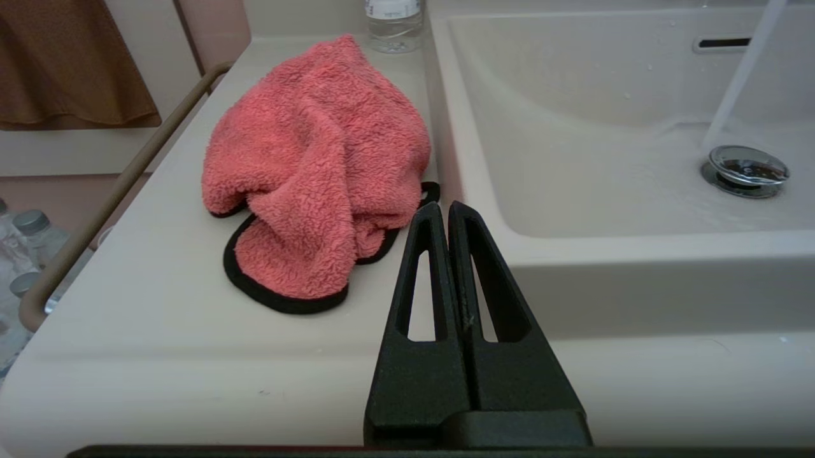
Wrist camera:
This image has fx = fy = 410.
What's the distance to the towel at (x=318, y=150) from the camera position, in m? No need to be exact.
0.21 metres

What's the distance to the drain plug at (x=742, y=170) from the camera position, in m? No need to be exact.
0.40 metres

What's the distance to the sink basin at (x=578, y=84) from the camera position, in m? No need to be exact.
0.45 metres

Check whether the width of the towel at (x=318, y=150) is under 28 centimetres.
yep

